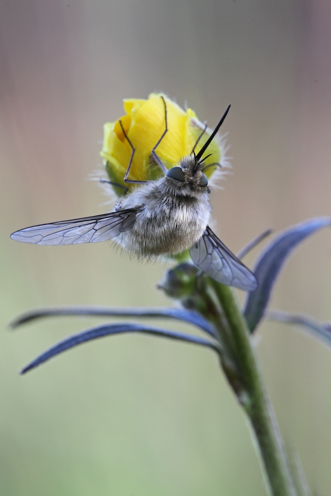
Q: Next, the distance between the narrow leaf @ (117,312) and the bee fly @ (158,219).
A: Roughly 1.2 centimeters.
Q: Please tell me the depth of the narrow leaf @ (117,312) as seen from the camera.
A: Roughly 6.3 centimeters.
